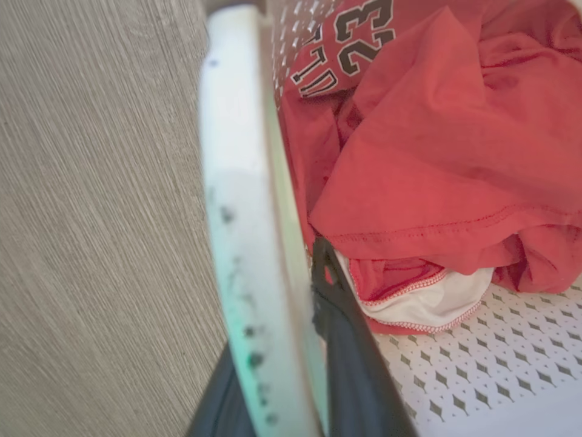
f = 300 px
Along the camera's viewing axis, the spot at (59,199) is 21.2 cm out.
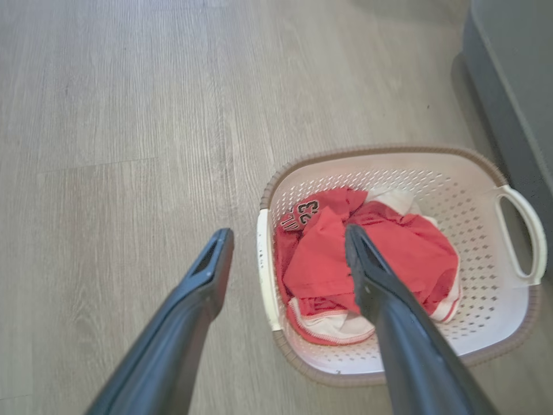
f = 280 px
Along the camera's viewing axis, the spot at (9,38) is 53.5 cm out.
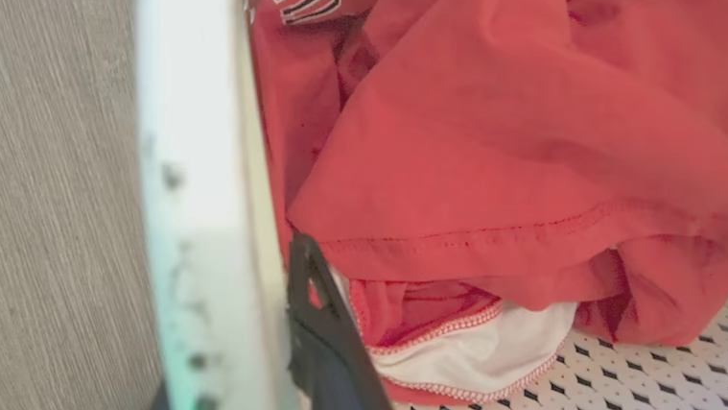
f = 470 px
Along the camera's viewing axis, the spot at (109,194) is 33.2 cm out.
